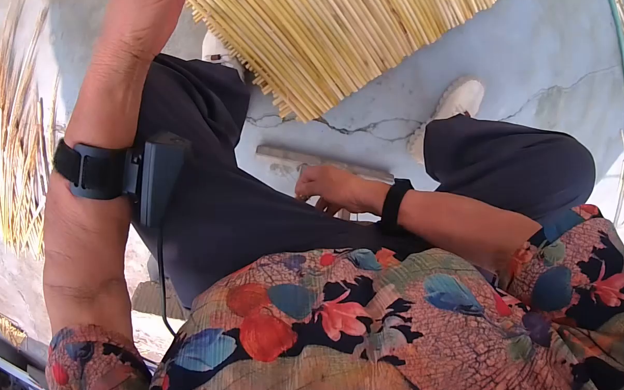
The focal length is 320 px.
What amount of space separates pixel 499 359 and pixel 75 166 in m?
0.274

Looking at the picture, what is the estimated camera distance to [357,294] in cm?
20.5

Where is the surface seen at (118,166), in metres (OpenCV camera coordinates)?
(-0.137, -0.017, 0.195)

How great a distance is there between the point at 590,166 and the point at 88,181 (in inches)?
21.32

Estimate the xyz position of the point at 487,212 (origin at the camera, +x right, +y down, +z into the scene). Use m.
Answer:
(0.184, 0.022, 0.300)

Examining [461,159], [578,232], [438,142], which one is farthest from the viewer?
[438,142]

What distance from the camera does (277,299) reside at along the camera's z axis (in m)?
0.208

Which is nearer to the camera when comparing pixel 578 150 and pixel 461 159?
pixel 578 150

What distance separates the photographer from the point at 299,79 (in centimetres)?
57.6

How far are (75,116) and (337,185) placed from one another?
1.058 ft

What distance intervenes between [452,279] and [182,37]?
630 mm

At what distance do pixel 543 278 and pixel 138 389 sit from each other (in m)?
0.283

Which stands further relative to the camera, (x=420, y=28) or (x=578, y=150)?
(x=420, y=28)

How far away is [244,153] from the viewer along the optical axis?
69.7 centimetres

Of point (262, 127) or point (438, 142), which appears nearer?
point (438, 142)

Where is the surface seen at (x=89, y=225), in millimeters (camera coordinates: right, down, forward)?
(-160, 26, 189)

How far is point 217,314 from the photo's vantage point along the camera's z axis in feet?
0.630

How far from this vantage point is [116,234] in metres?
0.219

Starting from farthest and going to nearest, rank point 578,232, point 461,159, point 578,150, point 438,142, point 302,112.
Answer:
1. point 302,112
2. point 438,142
3. point 461,159
4. point 578,150
5. point 578,232

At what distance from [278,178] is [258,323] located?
0.585 meters

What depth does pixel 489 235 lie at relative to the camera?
0.291m

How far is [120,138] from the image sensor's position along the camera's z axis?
0.190 meters

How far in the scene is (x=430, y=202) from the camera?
0.349m
